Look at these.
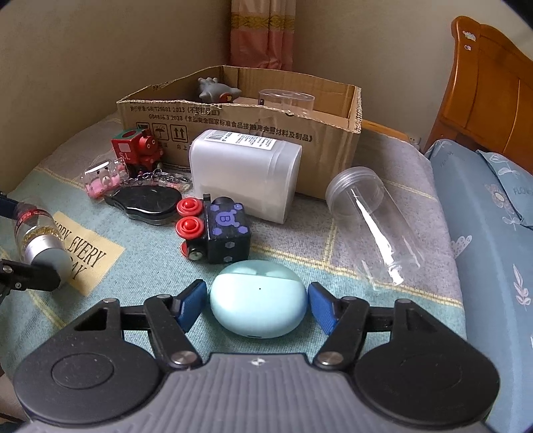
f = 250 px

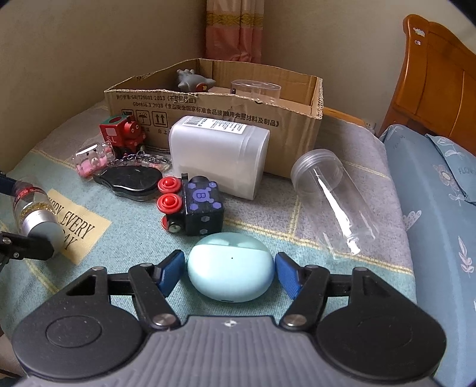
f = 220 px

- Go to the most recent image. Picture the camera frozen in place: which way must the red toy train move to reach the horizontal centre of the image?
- right
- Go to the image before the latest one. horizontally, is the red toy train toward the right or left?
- left
